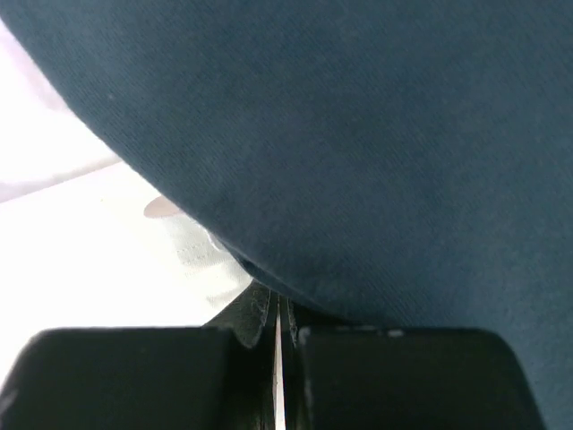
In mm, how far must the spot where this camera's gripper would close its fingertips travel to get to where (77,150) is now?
117

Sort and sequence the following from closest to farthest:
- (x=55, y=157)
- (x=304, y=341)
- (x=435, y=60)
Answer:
(x=304, y=341) < (x=435, y=60) < (x=55, y=157)

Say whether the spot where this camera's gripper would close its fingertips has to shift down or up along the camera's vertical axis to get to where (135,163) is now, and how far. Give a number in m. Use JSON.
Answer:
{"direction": "up", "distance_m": 0.032}

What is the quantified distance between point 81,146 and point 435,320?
0.173 metres

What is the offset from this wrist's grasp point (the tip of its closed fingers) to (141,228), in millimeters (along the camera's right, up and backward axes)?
(-69, 14, -24)

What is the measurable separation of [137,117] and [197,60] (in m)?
0.018

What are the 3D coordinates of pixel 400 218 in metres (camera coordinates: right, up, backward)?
(0.025, 0.000, -0.075)

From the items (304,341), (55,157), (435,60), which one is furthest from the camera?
(55,157)

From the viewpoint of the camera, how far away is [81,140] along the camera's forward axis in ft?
0.559

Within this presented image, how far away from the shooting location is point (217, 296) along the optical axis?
0.563 ft

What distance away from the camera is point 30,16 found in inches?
2.89

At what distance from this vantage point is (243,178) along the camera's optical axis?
0.248ft

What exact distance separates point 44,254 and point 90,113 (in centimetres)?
16.1

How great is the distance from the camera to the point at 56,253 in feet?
0.640

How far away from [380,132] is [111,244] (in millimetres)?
159

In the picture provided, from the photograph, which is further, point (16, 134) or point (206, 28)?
point (16, 134)

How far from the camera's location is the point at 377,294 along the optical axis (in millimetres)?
78

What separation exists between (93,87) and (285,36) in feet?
0.139

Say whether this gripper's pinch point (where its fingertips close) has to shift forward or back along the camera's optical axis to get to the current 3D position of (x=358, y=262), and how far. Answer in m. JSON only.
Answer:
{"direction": "back", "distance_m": 0.071}

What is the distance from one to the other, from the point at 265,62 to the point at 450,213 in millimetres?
50

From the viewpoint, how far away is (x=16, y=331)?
0.731 feet

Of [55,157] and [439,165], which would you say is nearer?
[439,165]

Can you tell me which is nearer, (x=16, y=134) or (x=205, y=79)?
(x=205, y=79)

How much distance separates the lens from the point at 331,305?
82 mm

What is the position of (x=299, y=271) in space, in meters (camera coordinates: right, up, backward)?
(0.003, -0.013, -0.081)

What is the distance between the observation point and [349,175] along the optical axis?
7.4cm

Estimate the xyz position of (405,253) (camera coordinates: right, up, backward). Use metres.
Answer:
(0.026, -0.008, -0.076)
